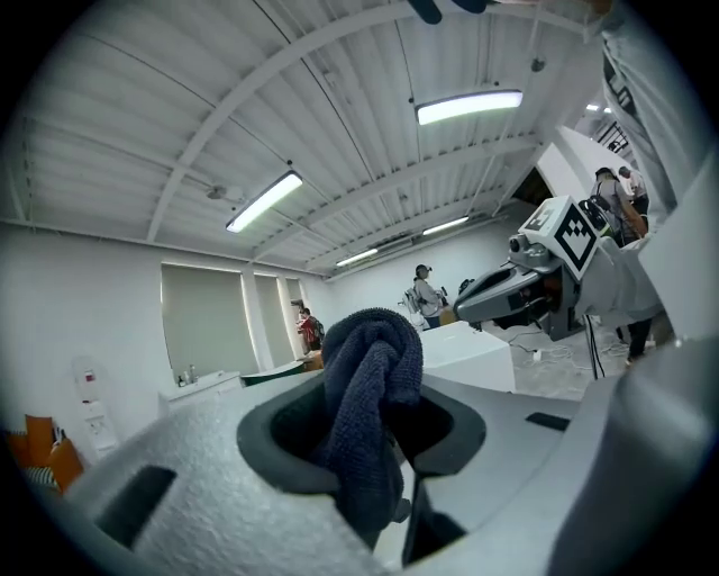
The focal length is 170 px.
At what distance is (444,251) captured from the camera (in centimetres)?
437.8

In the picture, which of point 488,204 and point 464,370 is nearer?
point 464,370

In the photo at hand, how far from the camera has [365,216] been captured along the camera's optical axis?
10.266 ft

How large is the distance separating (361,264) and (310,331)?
2190 millimetres

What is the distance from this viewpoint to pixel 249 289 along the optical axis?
308.5cm

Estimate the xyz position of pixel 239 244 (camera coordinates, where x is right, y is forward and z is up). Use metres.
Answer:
(-2.152, 2.689, 0.774)

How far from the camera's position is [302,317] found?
166.24 inches

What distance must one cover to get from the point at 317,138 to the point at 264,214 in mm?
1341

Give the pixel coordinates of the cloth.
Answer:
[370, 411]

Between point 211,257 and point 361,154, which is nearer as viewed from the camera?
point 361,154

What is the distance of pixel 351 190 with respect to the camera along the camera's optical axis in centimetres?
232.3

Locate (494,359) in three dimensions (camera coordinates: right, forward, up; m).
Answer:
(1.087, 1.074, -0.576)

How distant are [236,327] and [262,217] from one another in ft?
6.44

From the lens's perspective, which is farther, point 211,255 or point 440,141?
point 211,255

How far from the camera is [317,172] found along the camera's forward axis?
180.9cm

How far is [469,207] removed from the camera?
3.23 m

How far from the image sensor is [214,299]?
7.744 feet

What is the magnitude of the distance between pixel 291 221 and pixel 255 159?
1.05 metres
